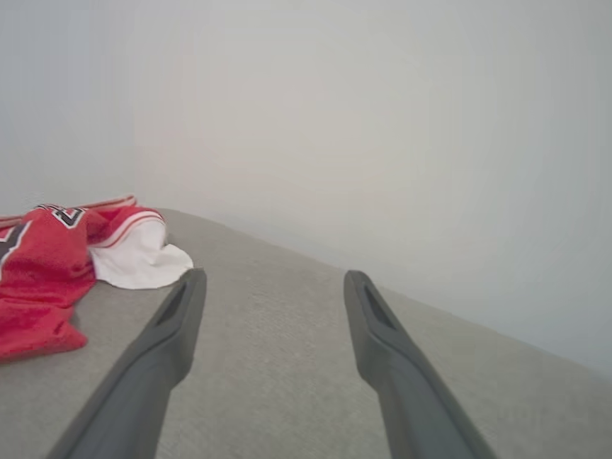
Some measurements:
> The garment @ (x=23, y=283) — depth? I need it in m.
Approximately 0.283 meters.
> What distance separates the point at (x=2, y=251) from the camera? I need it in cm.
27.4 centimeters.
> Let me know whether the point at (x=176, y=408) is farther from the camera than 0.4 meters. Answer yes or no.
no
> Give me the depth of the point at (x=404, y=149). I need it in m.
I'd say 0.488 meters.
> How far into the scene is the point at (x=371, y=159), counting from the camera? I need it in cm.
Estimated at 51.7 centimeters.
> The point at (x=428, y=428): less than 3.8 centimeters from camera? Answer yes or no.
no
